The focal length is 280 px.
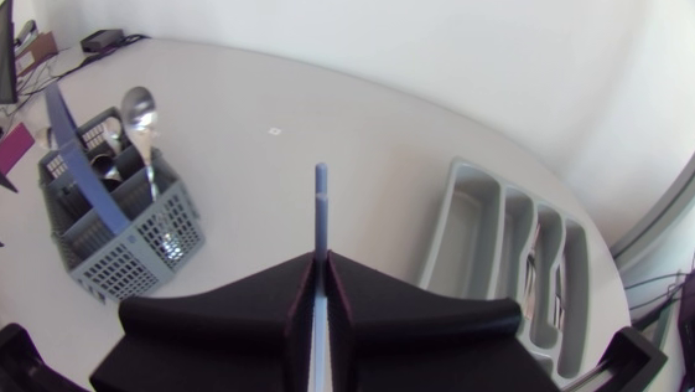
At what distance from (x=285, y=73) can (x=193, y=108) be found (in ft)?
0.74

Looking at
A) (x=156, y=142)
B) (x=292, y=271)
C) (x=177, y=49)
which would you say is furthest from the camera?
(x=177, y=49)

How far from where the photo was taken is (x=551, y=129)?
0.52m

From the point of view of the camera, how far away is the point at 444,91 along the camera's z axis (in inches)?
22.82

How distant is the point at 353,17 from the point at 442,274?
53.2 centimetres

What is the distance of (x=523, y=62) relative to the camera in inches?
17.92

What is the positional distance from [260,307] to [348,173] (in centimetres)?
38.1

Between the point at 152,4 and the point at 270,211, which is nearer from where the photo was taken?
the point at 270,211

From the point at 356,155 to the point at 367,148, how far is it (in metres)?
0.03

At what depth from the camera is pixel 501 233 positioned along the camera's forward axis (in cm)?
32.4

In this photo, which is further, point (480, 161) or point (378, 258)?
point (480, 161)

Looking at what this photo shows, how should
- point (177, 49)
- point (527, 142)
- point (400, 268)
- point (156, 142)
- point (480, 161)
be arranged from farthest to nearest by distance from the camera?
1. point (177, 49)
2. point (527, 142)
3. point (480, 161)
4. point (156, 142)
5. point (400, 268)

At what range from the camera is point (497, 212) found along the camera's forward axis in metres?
0.35

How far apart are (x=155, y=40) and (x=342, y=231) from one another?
0.94m

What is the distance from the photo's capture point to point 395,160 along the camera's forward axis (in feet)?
1.50

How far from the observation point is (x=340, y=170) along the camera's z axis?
42.6 centimetres

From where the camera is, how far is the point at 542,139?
1.809ft

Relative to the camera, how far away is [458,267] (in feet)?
1.15

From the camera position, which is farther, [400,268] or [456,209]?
[456,209]

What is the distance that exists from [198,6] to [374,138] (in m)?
0.66

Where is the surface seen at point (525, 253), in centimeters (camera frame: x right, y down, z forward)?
(25.7, 8.4, 34.1)

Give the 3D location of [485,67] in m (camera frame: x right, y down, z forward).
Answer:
(0.297, -0.265, 0.502)

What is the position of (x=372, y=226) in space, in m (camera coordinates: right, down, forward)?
(0.033, 0.040, 0.372)
